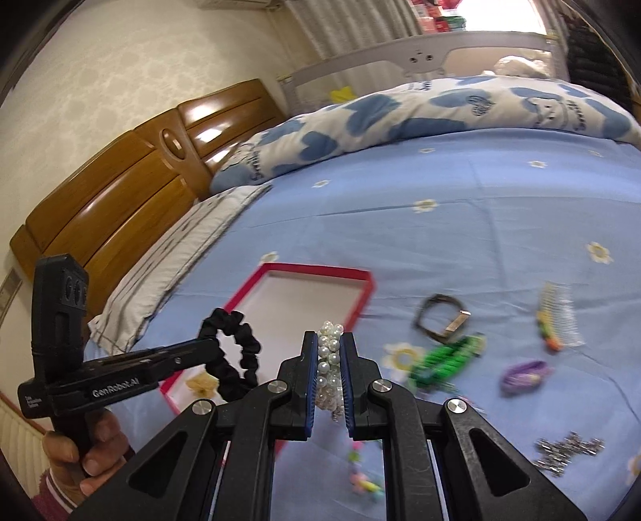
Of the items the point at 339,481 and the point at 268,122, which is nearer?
the point at 339,481

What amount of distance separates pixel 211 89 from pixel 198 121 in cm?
33.2

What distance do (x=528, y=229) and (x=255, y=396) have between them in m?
0.40

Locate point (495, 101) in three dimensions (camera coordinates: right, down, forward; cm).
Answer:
(55.2, -56.5, 50.4)

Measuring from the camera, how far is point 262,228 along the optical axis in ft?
1.99

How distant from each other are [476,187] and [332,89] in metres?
1.41

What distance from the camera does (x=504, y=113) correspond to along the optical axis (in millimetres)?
492

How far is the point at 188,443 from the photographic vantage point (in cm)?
4.5

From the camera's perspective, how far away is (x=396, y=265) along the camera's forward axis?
340 millimetres

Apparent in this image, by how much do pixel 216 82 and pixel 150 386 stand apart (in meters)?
1.69

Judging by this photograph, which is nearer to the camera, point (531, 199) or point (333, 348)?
point (333, 348)

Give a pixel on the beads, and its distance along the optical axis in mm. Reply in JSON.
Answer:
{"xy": [362, 482], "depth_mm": 151}

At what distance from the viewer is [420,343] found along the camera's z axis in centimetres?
24.0

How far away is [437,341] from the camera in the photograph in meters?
0.23

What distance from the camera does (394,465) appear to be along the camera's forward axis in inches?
1.67

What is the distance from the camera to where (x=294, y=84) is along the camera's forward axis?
1.33m

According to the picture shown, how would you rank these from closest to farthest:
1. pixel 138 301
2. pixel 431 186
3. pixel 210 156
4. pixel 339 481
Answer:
pixel 339 481 → pixel 431 186 → pixel 138 301 → pixel 210 156

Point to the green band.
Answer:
(448, 360)

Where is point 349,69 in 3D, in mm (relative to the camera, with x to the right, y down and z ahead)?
(153, -1295, 1150)
